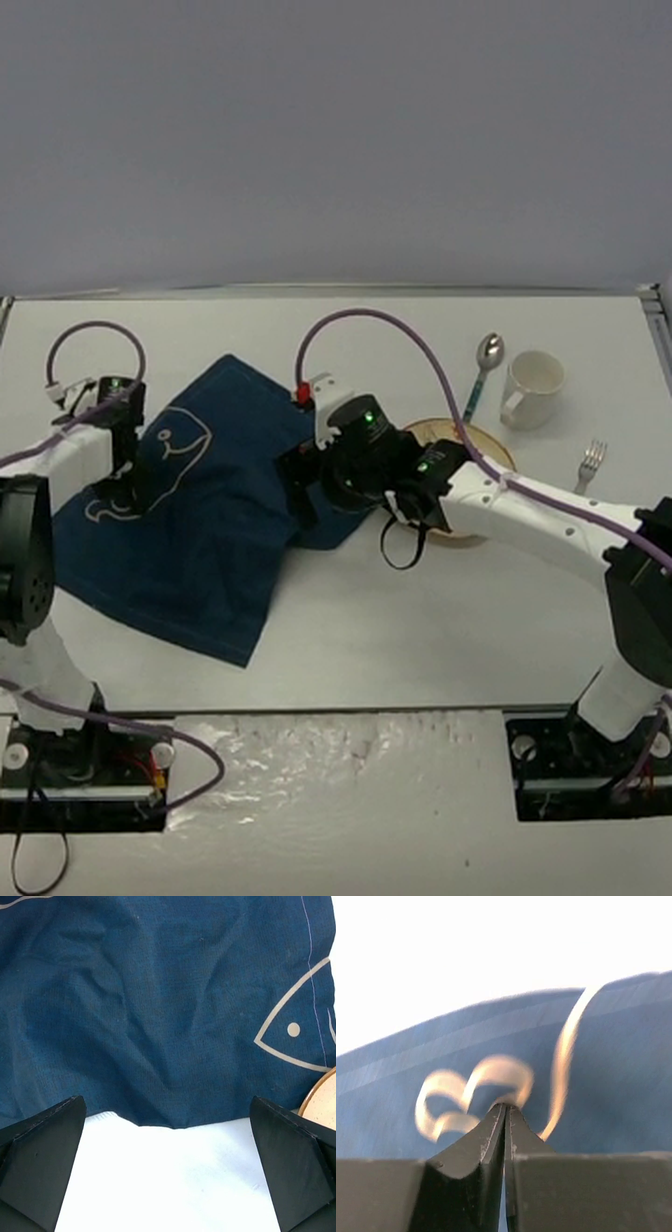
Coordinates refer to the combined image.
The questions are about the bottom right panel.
How far must you still advance to be level with the placemat near <639, 1059>, in m? -> 0.021
The placemat near <639, 1059>: left or right of the hand? -> right
